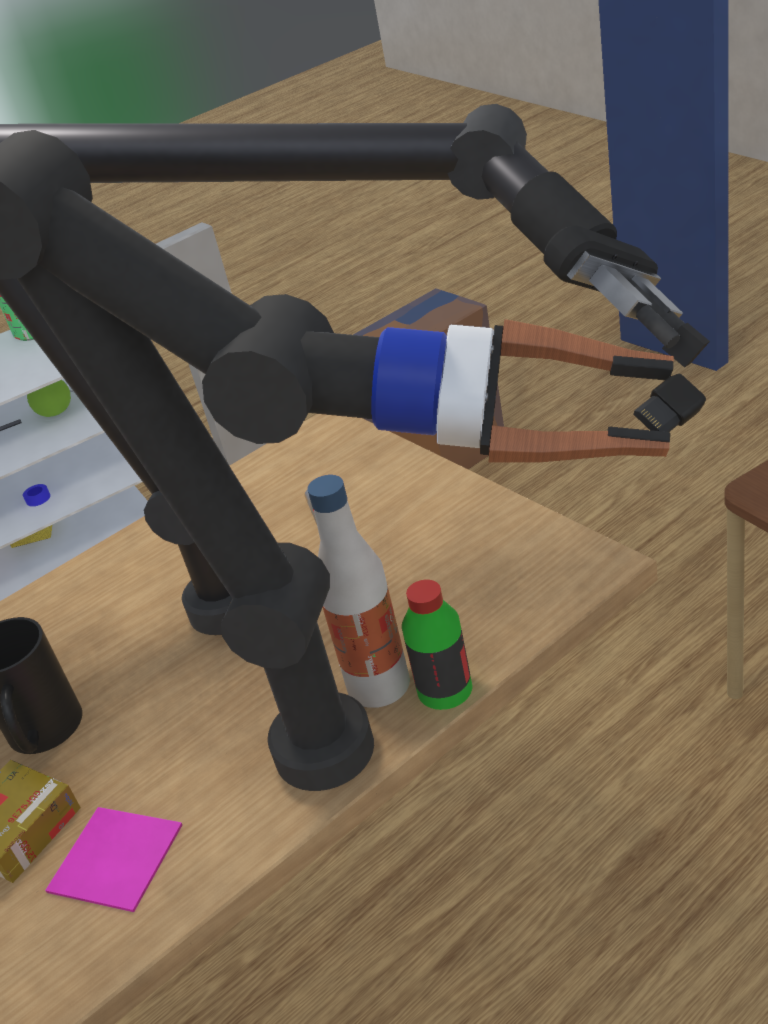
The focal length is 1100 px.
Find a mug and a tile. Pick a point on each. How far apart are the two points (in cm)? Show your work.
Mug: at (33, 690), depth ≈ 100.5 cm
Tile: at (114, 859), depth ≈ 92.1 cm
Gap across the image ≈ 15.9 cm
Depth gap = 100.5 - 92.1 = 8.4 cm
Straight-line distance = √(gap across the image² + depth gap²) = √(15.9² + 8.4²) = 18.0 cm
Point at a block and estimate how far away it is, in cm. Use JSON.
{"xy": [687, 345], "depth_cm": 83.3}
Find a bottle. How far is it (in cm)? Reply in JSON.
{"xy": [357, 602], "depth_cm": 93.3}
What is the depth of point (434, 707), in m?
0.992
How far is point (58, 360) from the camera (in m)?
0.973
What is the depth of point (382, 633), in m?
0.963
